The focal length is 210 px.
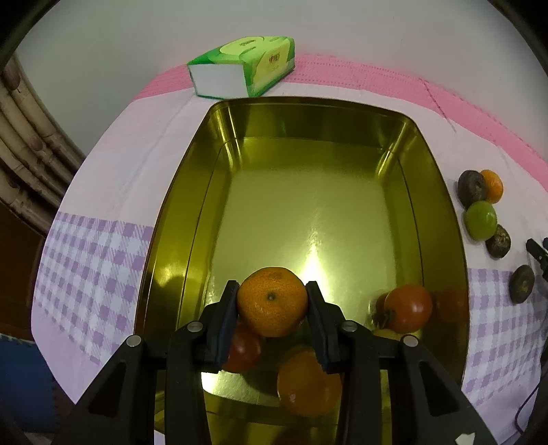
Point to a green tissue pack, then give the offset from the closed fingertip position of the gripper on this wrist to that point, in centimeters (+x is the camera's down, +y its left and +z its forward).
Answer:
(247, 65), offset (-21.9, 2.8, 4.9)

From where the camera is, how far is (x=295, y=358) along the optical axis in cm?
9.8

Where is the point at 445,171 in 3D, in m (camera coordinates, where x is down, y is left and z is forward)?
(-0.067, -0.190, 0.169)

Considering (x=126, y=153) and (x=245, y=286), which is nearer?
(x=245, y=286)

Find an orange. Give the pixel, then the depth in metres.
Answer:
(272, 305), 0.096 metres

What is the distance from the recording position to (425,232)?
129 mm

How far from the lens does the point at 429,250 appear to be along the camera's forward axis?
0.122 meters

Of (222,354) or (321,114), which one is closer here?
(222,354)

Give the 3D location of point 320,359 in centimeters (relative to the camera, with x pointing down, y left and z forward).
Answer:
(5.0, -1.9, 7.1)

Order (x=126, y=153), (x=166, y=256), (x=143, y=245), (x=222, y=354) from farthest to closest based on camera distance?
(x=126, y=153)
(x=143, y=245)
(x=166, y=256)
(x=222, y=354)

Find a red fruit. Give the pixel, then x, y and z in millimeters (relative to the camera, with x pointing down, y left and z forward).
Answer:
(244, 349), at (60, 15, 96)

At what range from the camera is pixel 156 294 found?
3.98 inches

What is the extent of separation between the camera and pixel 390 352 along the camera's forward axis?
0.206 ft

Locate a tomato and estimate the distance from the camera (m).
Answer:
(408, 308), 0.097 m

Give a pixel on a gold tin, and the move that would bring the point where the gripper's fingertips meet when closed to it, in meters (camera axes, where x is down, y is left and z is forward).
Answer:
(192, 192), offset (-0.063, 0.057, 0.010)

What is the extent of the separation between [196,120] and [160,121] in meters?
0.062

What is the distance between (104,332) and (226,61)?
30.2 cm

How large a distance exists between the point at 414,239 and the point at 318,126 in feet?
0.416

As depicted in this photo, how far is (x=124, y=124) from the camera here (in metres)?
0.247

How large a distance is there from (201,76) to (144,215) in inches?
7.66

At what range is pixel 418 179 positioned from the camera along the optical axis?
0.452ft

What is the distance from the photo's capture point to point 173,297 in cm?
12.0
